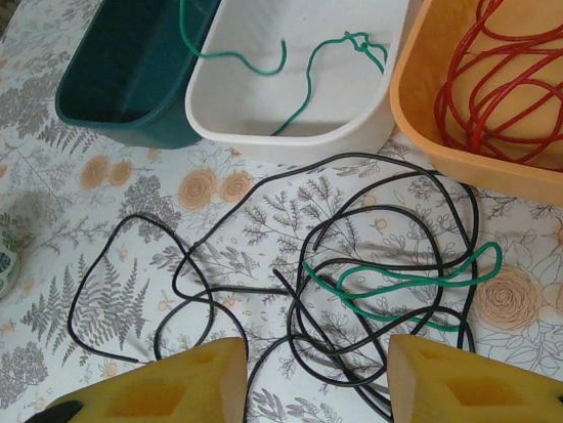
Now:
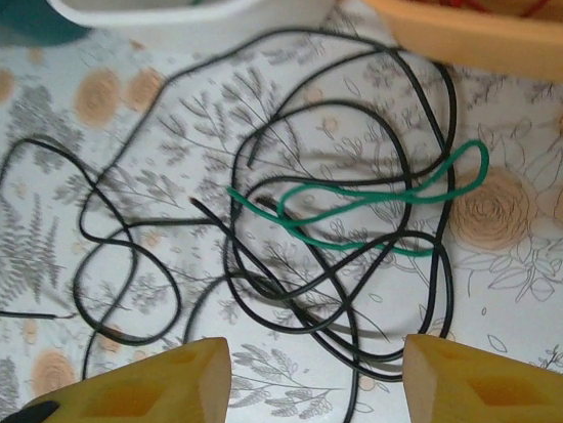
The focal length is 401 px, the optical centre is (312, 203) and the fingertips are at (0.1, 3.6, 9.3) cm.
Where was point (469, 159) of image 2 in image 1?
[488, 256]
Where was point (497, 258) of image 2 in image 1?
[512, 337]
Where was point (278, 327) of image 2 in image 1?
[327, 380]
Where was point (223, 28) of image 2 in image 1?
[308, 150]
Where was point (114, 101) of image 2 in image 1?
[210, 192]
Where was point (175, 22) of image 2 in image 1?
[274, 144]
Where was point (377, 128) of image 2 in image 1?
[417, 229]
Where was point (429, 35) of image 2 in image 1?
[459, 167]
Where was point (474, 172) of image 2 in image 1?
[492, 265]
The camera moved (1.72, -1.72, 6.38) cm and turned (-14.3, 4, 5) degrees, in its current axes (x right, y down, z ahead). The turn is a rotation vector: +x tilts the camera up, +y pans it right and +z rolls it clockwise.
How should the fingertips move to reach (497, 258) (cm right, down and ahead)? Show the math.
Match in image 1: (512, 337)
Lens distortion: small
Corrected for the turn = (512, 337) rotated by (14.3, -4, -5) degrees = (476, 215)
Parallax in y = 215 - 258 = -43 px
Pixels from centre = 215 - 203 = 12 px
Depth = (focal length × move down - pixels from centre × move ahead) / parallax = (401 × (-1.72) - 12 × 6.38) / (-43) = (-689.72 - 76.56) / (-43) = -766.28 / (-43) = 17.8 cm
Right of the camera = (x - centre x) × depth / focal length = (497 - 312) × 17.8 / 401 = 8.2 cm
Down from the camera = (y - centre y) × depth / focal length = (258 - 203) × 17.8 / 401 = 2.4 cm
Offset = (right, down, depth) - fingertips = (8.2, 2.4, 17.8) - (0.1, 3.6, 9.3) = (8.1, -1.2, 8.5) cm
If I closed now, would that point be between the fingertips? no
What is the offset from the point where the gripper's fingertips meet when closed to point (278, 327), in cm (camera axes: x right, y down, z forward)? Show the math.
Match in image 1: (327, 380)
Lens distortion: small
Corrected for the turn = (327, 380) rotated by (14.3, -4, -5) degrees = (309, 270)
Parallax in y = 270 - 327 = -57 px
Pixels from centre = 270 - 203 = 67 px
Depth = (focal length × move down - pixels from centre × move ahead) / parallax = (401 × (-1.72) - 67 × 6.38) / (-57) = (-689.72 - 427.46) / (-57) = -1117.18 / (-57) = 19.6 cm
Right of the camera = (x - centre x) × depth / focal length = (278 - 312) × 19.6 / 401 = -1.7 cm
Down from the camera = (y - centre y) × depth / focal length = (327 - 203) × 19.6 / 401 = 6.1 cm
Offset = (right, down, depth) - fingertips = (-1.7, 6.1, 19.6) - (0.1, 3.6, 9.3) = (-1.8, 2.5, 10.3) cm
If I closed now, would that point be between the fingertips? no
